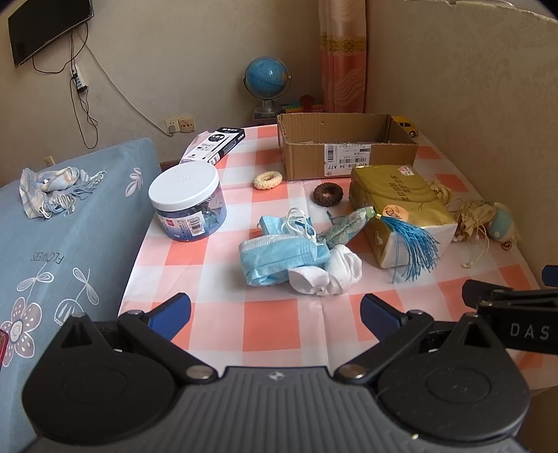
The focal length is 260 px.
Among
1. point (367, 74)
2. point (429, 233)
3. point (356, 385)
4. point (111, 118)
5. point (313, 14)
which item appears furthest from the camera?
point (111, 118)

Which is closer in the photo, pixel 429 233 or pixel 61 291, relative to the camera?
pixel 429 233

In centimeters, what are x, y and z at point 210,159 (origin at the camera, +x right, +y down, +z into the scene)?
(-12.3, -13.8, 46.1)

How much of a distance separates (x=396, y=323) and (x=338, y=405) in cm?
5.5

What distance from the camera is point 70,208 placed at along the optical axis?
56.8 centimetres

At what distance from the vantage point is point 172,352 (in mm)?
65

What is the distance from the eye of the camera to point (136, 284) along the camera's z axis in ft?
0.96

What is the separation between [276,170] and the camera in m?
0.44

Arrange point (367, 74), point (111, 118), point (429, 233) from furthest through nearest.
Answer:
point (111, 118)
point (367, 74)
point (429, 233)

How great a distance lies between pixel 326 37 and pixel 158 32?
0.85 m

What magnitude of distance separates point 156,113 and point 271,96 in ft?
2.21

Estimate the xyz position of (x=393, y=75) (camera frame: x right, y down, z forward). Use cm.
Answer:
(35.9, -48.0, 62.7)

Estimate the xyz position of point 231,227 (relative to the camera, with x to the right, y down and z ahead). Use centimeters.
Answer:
(-6.2, -0.8, 35.3)

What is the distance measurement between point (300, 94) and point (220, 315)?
129.1 cm

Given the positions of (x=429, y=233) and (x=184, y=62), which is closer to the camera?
(x=429, y=233)

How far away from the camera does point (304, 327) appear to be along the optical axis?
0.785 feet

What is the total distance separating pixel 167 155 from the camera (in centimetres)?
145.9

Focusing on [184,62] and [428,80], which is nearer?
[428,80]

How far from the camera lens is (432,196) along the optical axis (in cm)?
27.4

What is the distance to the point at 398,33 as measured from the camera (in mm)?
519

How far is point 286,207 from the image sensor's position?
369 mm

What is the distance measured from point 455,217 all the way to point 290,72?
1183 mm

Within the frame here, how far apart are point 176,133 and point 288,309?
1414mm
